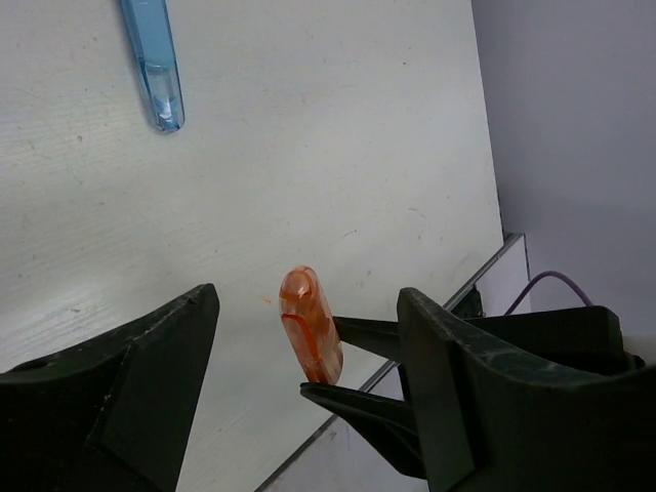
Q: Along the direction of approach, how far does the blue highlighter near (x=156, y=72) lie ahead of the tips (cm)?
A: 15.8 centimetres
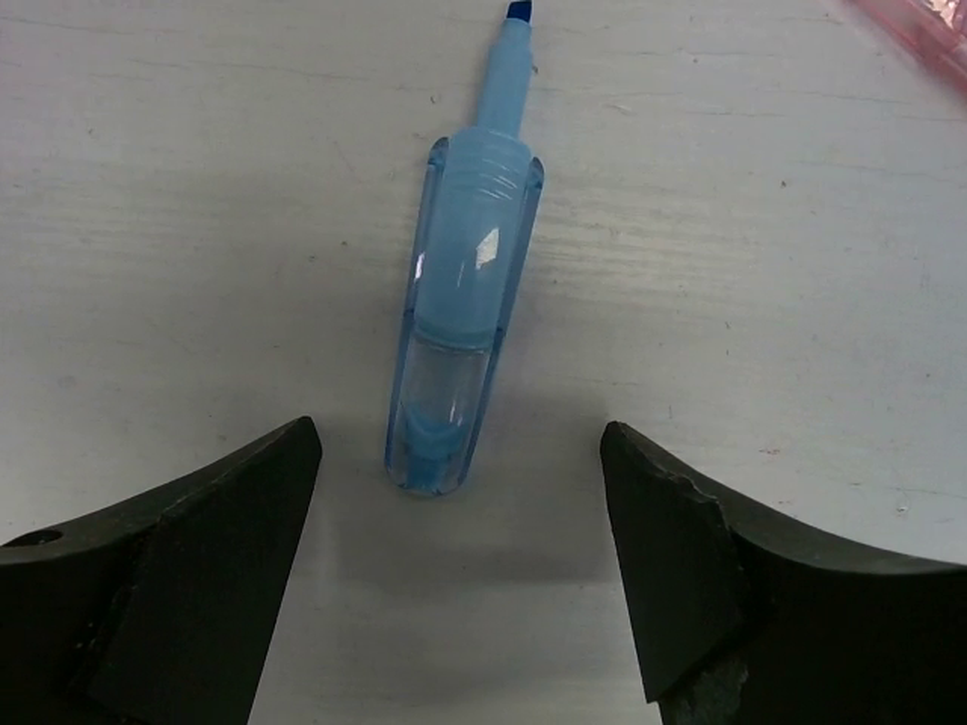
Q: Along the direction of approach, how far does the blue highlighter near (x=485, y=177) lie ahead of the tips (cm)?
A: 3.5 centimetres
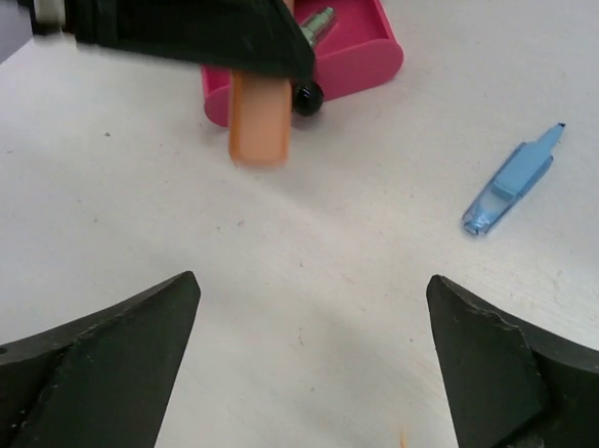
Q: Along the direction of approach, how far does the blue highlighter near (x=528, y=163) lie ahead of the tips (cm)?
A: 14.6 centimetres
